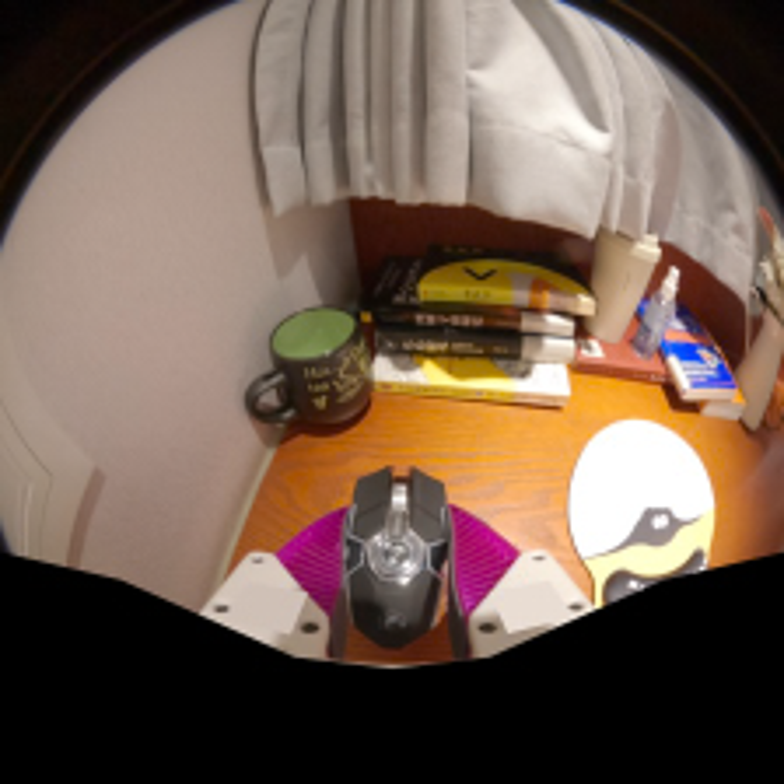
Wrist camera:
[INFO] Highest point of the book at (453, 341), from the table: 0.054m.
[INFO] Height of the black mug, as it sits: 0.101m.
